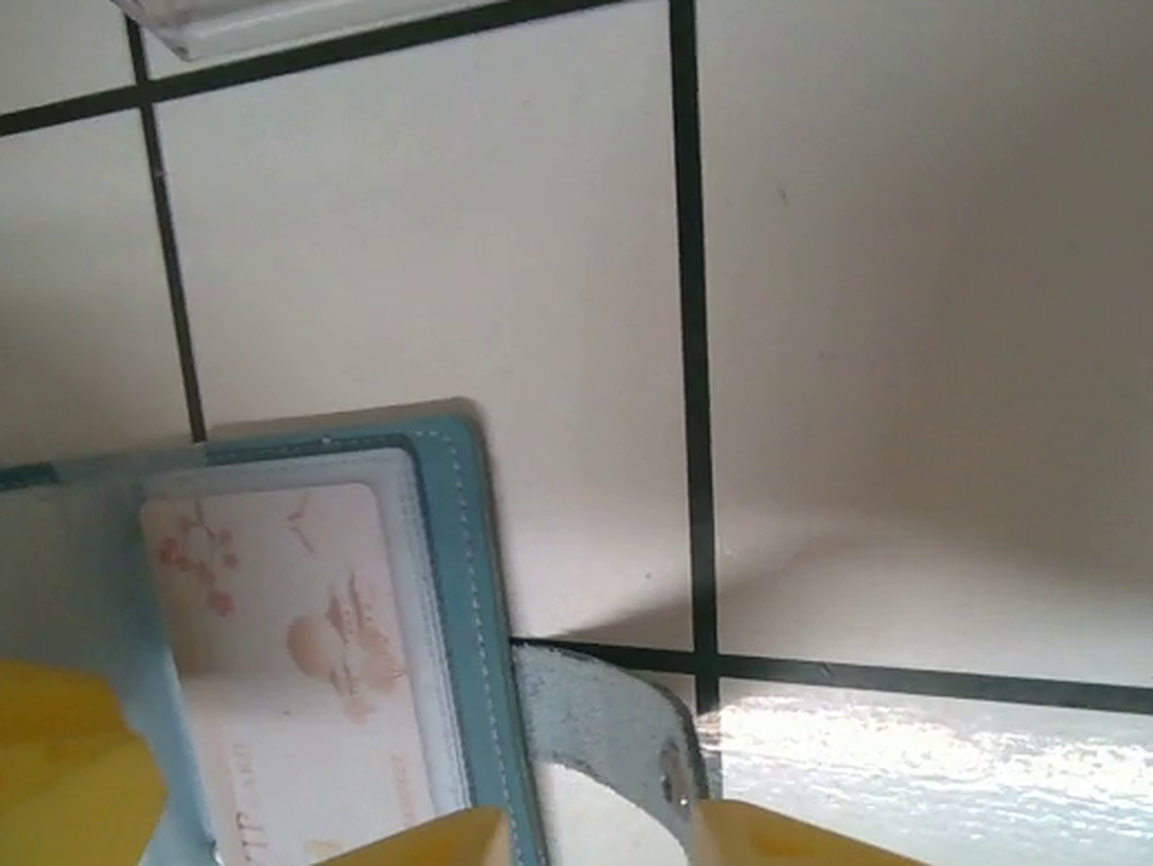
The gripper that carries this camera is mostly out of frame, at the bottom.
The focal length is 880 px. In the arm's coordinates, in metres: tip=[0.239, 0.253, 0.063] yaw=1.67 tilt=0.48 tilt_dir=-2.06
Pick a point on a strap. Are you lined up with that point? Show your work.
Strap: at (615, 731)
Where the gripper would land: (727, 678)
Error right in the image ≈ -0.019 m
Error up in the image ≈ -0.012 m
Image right, in the arm's axes = (cos(yaw), sin(yaw)) = (cos(1.67), sin(1.67)) = (-0.099, 0.995)
Image up, in the arm's axes = (-sin(yaw), cos(yaw)) = (-0.995, -0.099)
Move = error right · image right + error up · image up = -0.019 · (-0.099, 0.995) + (-0.012) · (-0.995, -0.099) = (0.014, -0.018) m
New position = tip + move = (0.239, 0.253) + (0.014, -0.018) = (0.253, 0.235) m
Distance to move = √(0.014² + (-0.018)²) = 0.023 m
Lined up (within 0.02 m)? 0.023 ≥ 0.02, so no
